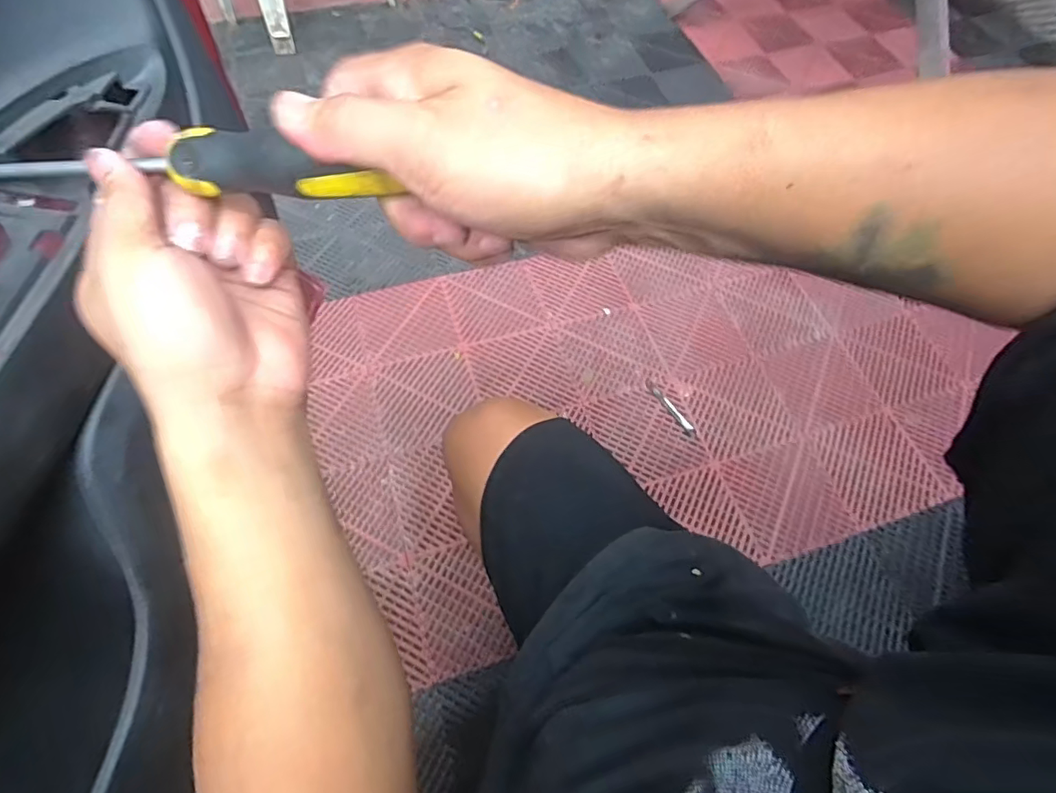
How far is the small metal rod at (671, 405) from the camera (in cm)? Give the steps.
Opposite edges: (648, 381), (695, 436)
True size ≈ 15.4 cm
Apparent size = √((695 - 648)² + (436 - 381)²) = 72 px
Focal length ≈ 530 px
Distance = focal length · true size / apparent size = 530 · 15.4 / 72 = 113.4 cm
